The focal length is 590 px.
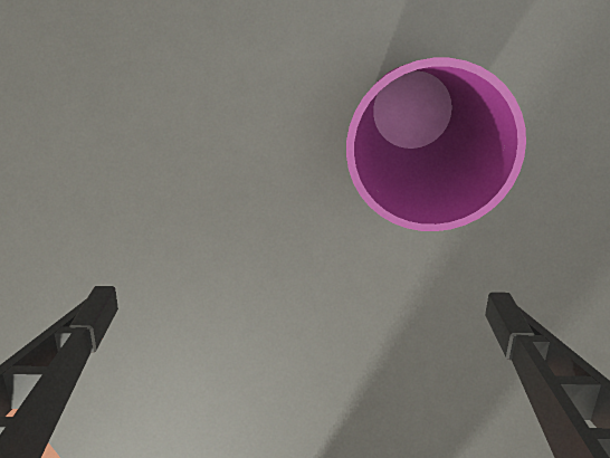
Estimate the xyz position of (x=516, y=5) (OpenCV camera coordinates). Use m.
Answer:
(0.105, -0.111, 0.291)

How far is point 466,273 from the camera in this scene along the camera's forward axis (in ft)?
1.125

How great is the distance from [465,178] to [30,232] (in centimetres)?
26.0

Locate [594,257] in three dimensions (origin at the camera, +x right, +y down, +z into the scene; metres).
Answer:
(0.163, 0.016, 0.333)

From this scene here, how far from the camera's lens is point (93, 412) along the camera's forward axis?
40.1 cm

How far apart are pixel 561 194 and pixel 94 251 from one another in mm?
274

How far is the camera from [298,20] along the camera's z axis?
30.2 cm

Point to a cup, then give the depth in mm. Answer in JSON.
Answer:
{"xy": [436, 144], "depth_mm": 308}

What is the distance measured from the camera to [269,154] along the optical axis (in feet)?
1.076

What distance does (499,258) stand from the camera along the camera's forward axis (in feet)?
1.109

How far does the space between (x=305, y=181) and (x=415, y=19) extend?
0.337 ft

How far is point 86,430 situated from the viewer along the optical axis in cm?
40.7

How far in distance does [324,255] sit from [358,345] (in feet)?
0.210

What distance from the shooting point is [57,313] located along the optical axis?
0.375 metres

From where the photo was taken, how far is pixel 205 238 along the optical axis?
349mm
